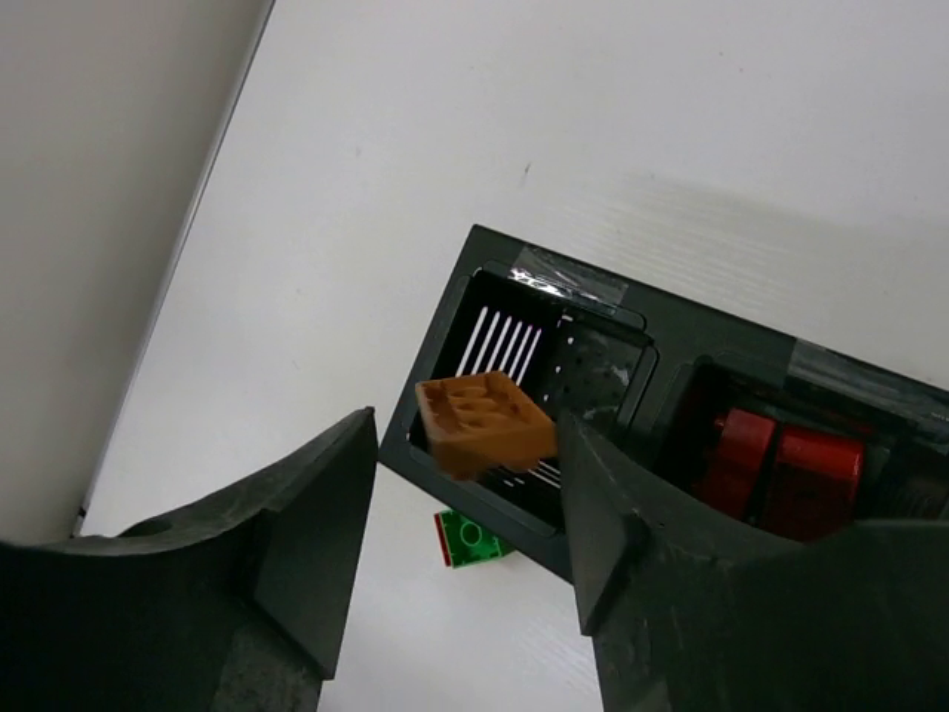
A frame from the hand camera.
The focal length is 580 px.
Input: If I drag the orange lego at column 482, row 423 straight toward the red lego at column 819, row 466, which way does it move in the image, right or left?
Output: Right.
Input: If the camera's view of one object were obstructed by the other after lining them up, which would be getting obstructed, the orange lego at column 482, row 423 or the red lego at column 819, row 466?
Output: The red lego.
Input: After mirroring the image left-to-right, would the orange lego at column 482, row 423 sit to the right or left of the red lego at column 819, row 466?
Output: Right.
